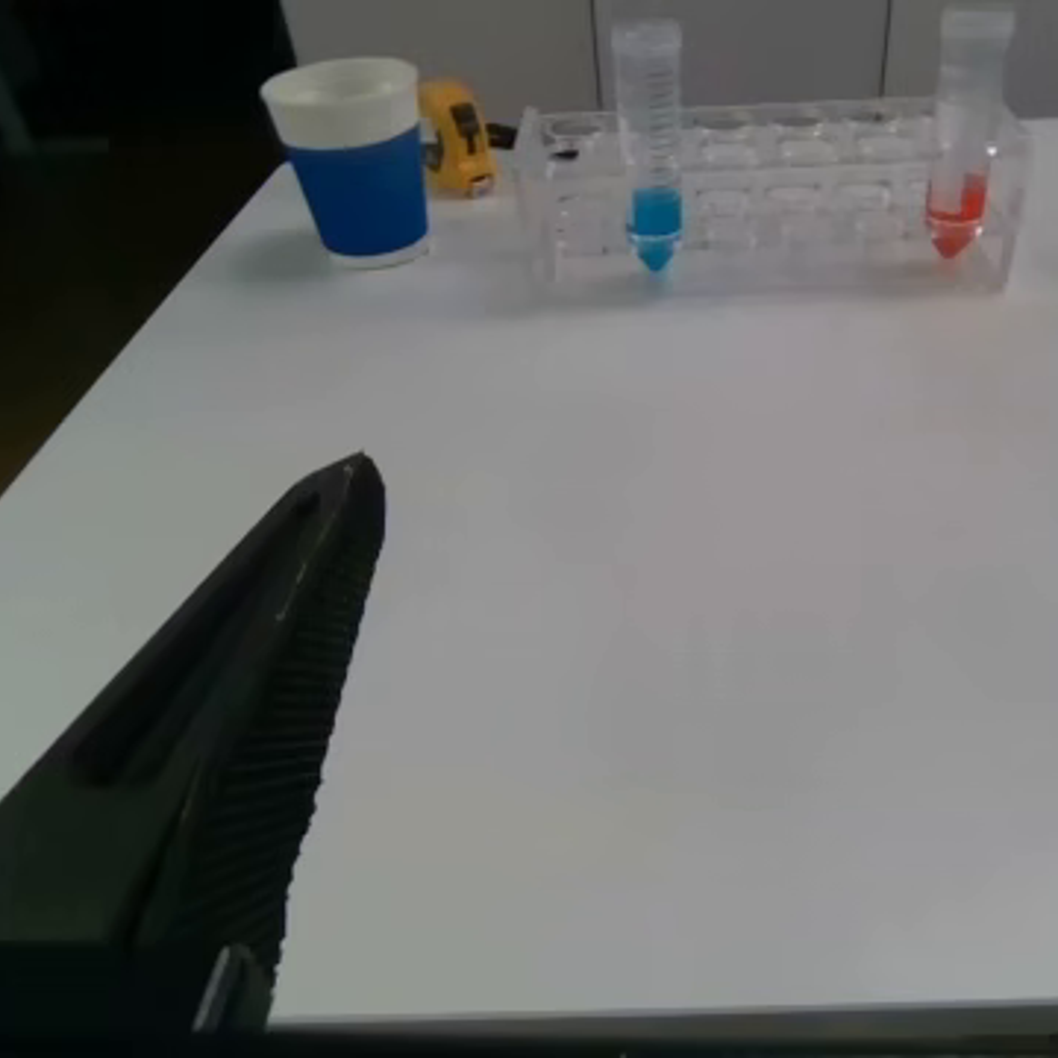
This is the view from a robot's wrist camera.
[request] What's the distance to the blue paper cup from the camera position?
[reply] around 17.9 inches
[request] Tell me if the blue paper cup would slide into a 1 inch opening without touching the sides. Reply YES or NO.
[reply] NO
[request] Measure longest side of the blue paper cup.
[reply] around 4.2 inches
